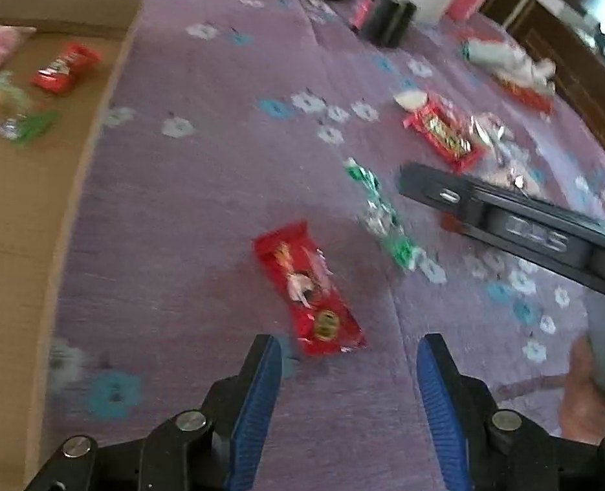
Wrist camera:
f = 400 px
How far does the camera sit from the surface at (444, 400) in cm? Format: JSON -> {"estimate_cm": 8.3}
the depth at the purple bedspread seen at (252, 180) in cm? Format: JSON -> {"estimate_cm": 22.1}
